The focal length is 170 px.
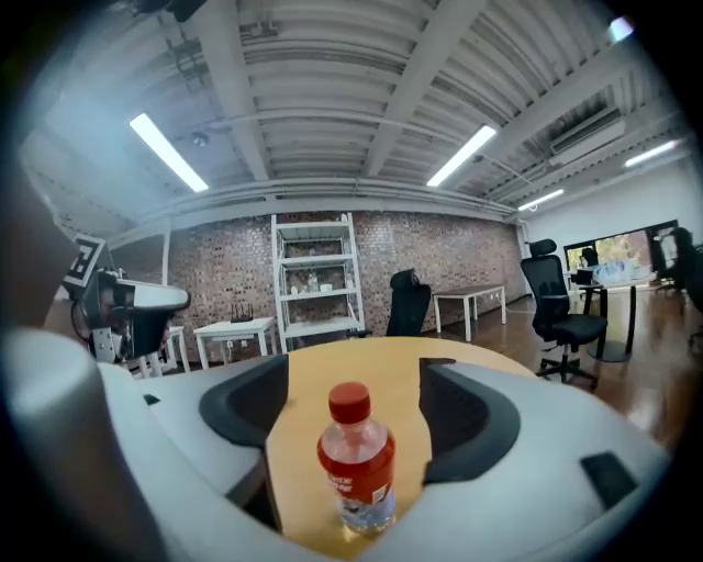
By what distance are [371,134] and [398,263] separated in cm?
189.4

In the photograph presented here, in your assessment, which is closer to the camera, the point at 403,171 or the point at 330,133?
the point at 330,133

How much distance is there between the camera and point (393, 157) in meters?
2.098

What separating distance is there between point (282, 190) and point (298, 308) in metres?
1.663

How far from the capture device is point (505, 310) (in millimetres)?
2807

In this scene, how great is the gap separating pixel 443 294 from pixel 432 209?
163.9 cm

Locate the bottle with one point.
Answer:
(357, 467)

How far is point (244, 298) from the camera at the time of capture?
2131mm

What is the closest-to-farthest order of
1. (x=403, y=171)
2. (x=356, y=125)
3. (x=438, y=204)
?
(x=356, y=125) < (x=403, y=171) < (x=438, y=204)

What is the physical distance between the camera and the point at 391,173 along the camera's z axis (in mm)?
2483

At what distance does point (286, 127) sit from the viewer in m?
1.403

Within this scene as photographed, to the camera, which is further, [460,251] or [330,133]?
[460,251]

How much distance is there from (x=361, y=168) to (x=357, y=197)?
46.3 cm

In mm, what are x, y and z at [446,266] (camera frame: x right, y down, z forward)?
(1740, -204, 2841)

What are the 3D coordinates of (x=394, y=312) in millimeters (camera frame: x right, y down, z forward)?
(337, 282, 1290)

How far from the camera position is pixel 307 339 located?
2208 mm

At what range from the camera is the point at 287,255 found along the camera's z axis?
7.564 feet

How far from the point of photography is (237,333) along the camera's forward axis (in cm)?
140.2
